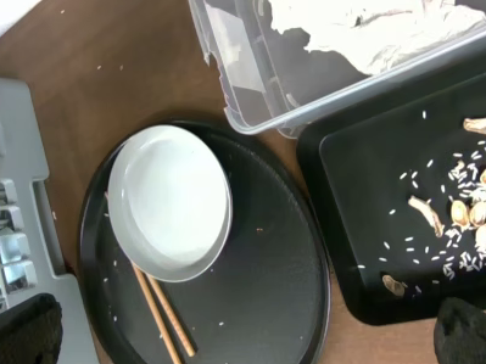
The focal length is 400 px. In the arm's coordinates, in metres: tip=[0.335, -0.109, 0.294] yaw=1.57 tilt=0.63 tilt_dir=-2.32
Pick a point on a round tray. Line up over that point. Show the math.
Round tray: pixel (251, 307)
Where the gripper would land: (402, 205)
Offset right in the image ≈ -0.157 m
Offset up in the image ≈ -0.122 m
Image right, in the arm's axes = (cos(yaw), sin(yaw)) = (cos(1.57), sin(1.57)) = (0.001, 1.000)
Image up, in the arm's axes = (-sin(yaw), cos(yaw)) = (-1.000, 0.001)
Move = offset right × image right + offset up × image up = -0.157 × (0.001, 1.000) + (-0.122) × (-1.000, 0.001) = (0.122, -0.157) m
Target = tip + move = (0.335, -0.109) + (0.122, -0.157) = (0.457, -0.266) m
Length of the move = √(0.122² + (-0.157)²) = 0.199 m
Lined up to begin with (within 0.02 m)? 0.199 ≥ 0.02, so no
